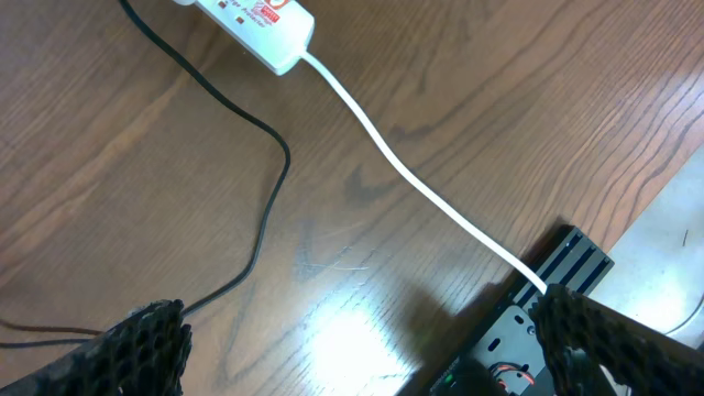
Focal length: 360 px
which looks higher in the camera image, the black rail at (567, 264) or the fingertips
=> the black rail at (567, 264)
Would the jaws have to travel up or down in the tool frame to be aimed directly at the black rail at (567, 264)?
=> down
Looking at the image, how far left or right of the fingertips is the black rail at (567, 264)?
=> right by 22.5cm
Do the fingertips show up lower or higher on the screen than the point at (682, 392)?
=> higher
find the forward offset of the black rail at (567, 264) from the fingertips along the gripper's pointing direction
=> around 23.5cm
